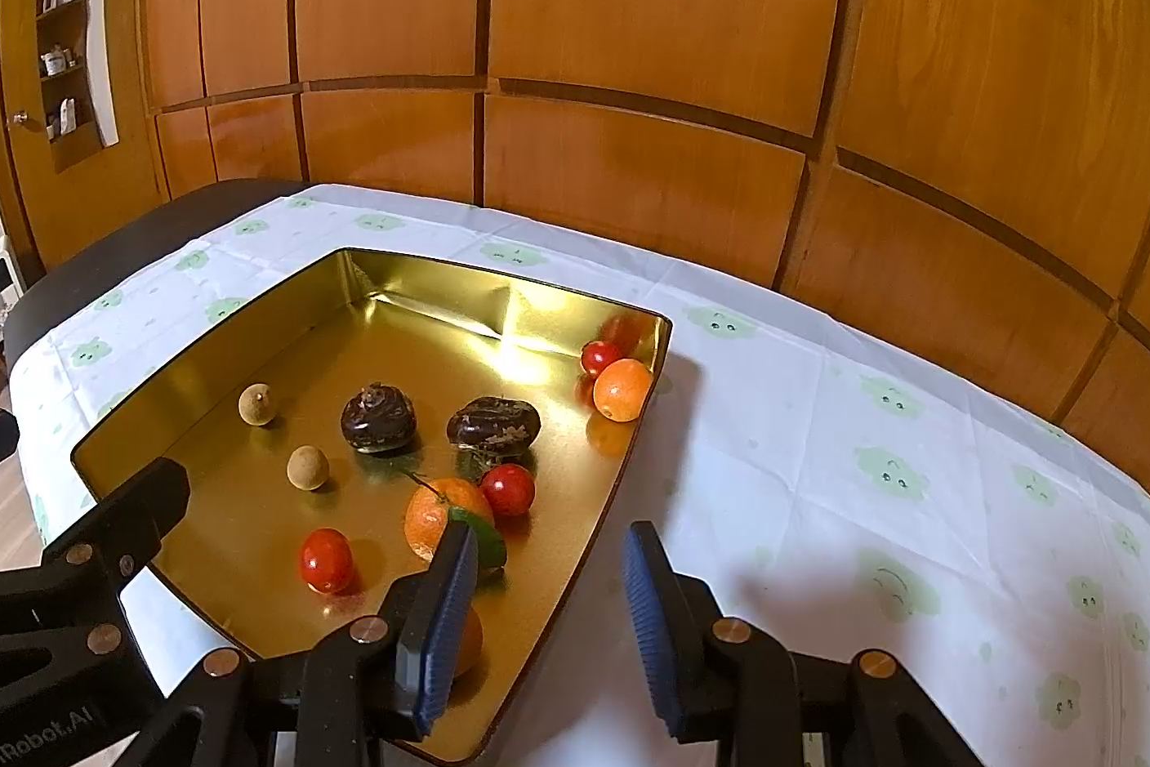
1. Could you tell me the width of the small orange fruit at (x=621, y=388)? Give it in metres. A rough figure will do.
I'd say 0.03m.
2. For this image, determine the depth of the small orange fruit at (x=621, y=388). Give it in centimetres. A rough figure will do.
Around 29cm.
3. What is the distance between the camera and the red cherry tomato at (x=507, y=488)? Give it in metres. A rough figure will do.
It's roughly 0.24m from the lens.
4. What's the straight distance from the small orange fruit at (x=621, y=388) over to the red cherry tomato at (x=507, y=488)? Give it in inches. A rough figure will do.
About 4in, straight-line.
